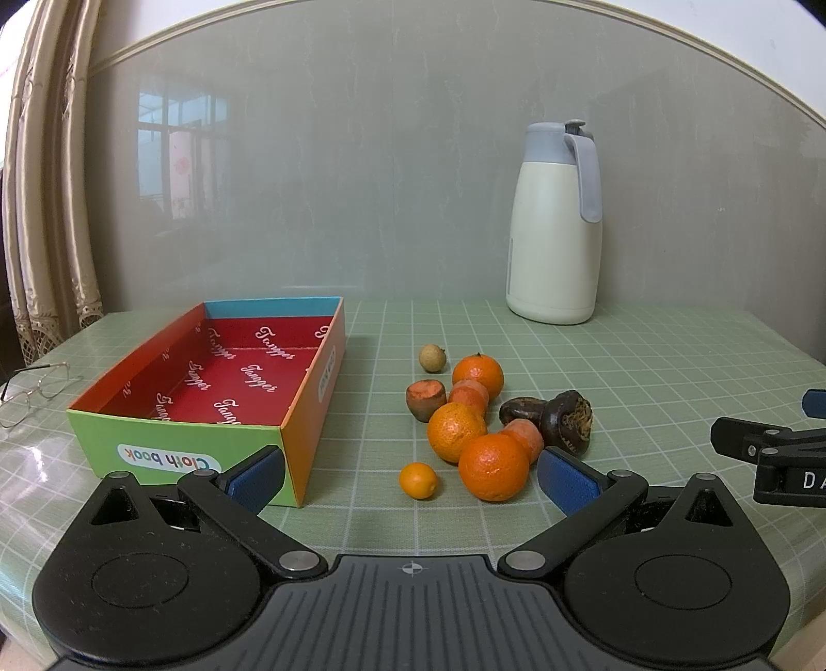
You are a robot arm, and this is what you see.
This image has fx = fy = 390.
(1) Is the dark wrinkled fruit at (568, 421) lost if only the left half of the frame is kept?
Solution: yes
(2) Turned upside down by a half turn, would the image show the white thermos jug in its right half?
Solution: no
